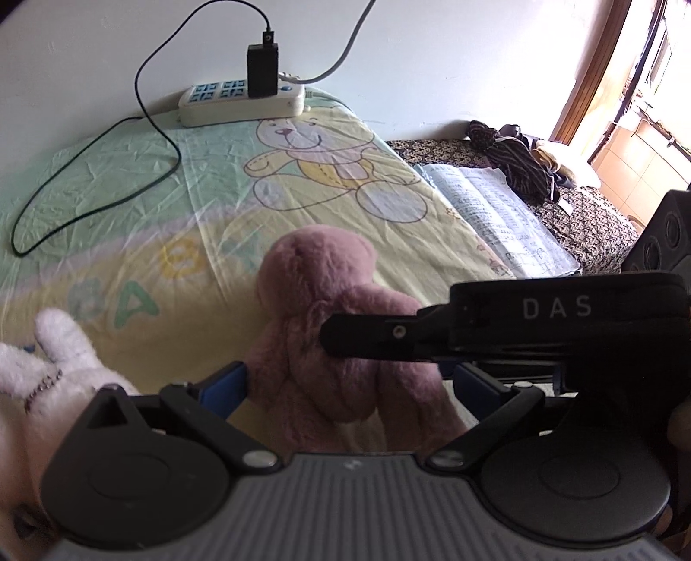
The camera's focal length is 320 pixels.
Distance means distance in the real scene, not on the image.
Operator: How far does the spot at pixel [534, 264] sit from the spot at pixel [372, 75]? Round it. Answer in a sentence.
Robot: It's about 0.43 m.
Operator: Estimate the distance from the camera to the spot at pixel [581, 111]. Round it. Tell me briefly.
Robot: Somewhere near 0.78 m.
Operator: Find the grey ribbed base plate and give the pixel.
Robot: [354, 505]
